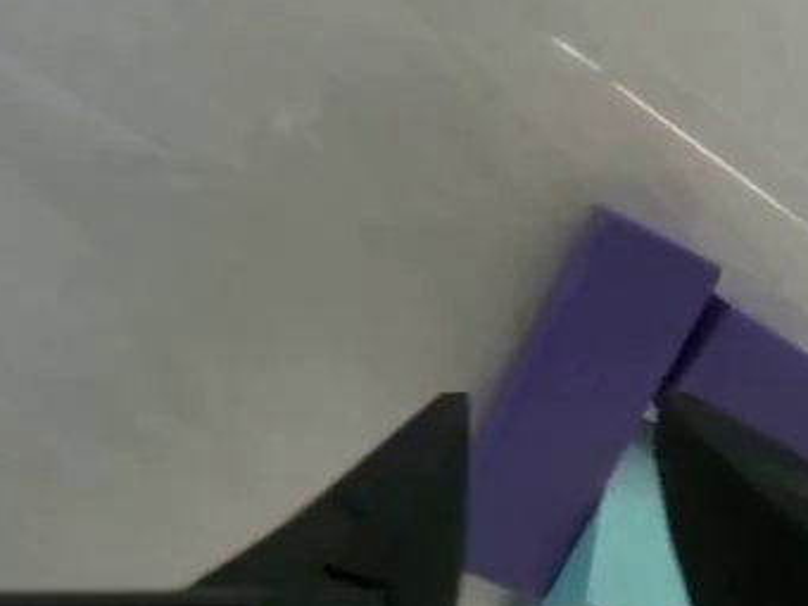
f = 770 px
> how much further does the gripper need to advance to be level with the purple bar located at (578,395)
Reply in plain English.
The gripper's remaining advance to be level with the purple bar located at (578,395) is 1.4 in.
